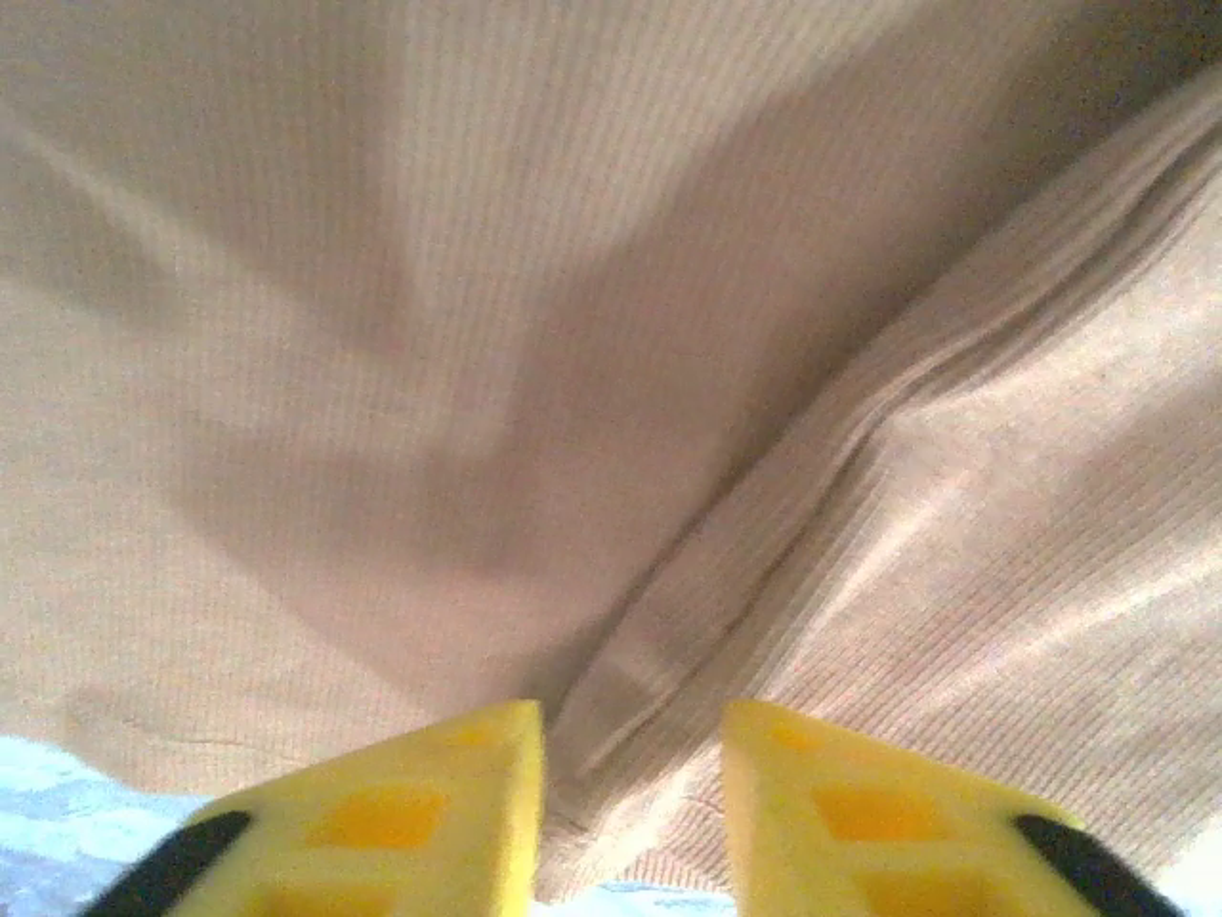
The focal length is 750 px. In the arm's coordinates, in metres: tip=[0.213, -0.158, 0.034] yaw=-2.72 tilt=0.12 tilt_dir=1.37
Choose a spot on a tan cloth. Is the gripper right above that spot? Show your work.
Tan cloth: at (764, 497)
Spot straight below the gripper: (641, 612)
Gap right in the picture ≈ 0.017 m
Gap up in the picture ≈ 0.022 m
Picture right, in the arm's axes = (cos(yaw), sin(yaw)) = (cos(-2.72), sin(-2.72)) = (-0.912, -0.409)
Picture up, in the arm's axes = (-sin(yaw), cos(yaw)) = (0.409, -0.912)
Move = gap right · picture right + gap up · picture up = 0.017 · (-0.912, -0.409) + 0.022 · (0.409, -0.912) = (-0.007, -0.027) m
Target = tip + move = (0.213, -0.158) + (-0.007, -0.027) = (0.206, -0.185) m
Distance to move = √((-0.007)² + (-0.027)²) = 0.028 m
Lined up (within 0.02 m)? 0.028 ≥ 0.02, so no
